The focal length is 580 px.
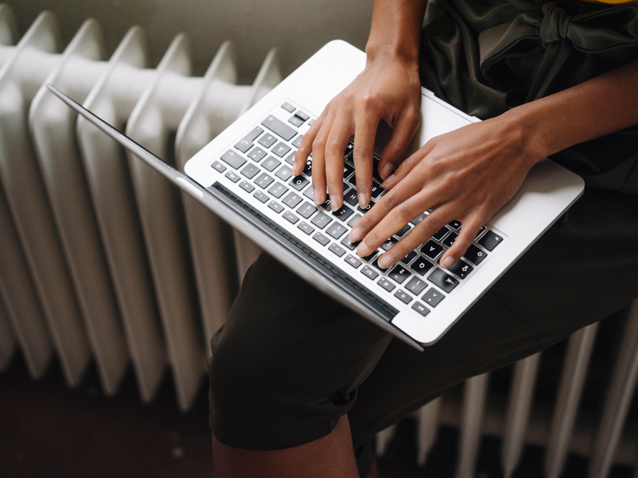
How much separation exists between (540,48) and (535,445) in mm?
851

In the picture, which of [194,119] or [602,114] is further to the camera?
[194,119]

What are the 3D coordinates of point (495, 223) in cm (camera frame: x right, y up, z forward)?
(16, 1, 52)

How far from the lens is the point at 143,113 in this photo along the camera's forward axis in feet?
2.61

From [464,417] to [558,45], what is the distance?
0.66 metres

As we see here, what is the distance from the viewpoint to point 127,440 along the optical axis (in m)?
1.16

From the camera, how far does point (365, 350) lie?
52cm

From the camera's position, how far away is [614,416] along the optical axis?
35.5 inches

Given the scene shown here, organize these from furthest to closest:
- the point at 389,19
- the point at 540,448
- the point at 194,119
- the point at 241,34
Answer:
the point at 540,448, the point at 241,34, the point at 194,119, the point at 389,19

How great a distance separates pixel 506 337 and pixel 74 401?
99 centimetres

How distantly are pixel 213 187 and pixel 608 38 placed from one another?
374 mm

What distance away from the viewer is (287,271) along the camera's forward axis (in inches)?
21.2

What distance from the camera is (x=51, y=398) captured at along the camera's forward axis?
1.23 meters

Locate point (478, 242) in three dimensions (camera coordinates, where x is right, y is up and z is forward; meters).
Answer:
(0.14, 0.00, 0.51)

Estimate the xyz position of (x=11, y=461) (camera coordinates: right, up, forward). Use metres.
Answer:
(-0.59, -0.43, 1.12)

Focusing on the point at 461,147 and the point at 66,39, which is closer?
the point at 461,147

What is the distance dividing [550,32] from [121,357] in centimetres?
97

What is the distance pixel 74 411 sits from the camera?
47.3 inches

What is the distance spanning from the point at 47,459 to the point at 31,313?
28 cm

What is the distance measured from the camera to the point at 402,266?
1.67 feet

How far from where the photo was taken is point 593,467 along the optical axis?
3.21ft

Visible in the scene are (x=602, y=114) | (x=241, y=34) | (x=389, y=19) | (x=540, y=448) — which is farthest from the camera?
(x=540, y=448)
